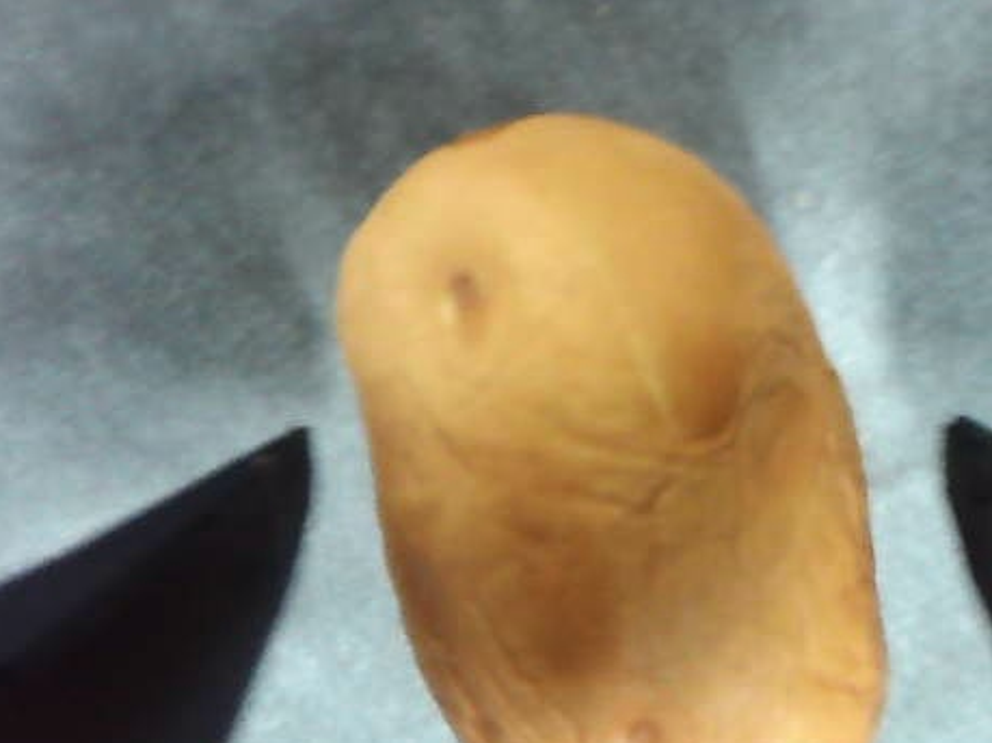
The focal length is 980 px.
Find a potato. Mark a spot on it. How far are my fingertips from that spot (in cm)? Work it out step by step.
Where the fingertips would meet: pixel (629, 454), depth ≈ 13.3 cm
Potato: pixel (617, 450), depth ≈ 9.8 cm
Ahead = object depth - fingertip depth = 9.8 - 13.3 = -3.5 cm
Right of the fingertips ≈ -0.1 cm
Down from the fingertips ≈ -0.7 cm
Total distance = sqrt(ahead^2 + right^2 + down^2) = sqrt((-3.5)^2 + (-0.1)^2 + (-0.7)^2) = 3.6 cm
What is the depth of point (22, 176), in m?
0.141
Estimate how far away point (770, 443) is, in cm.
10.3
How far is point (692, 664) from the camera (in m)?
0.097
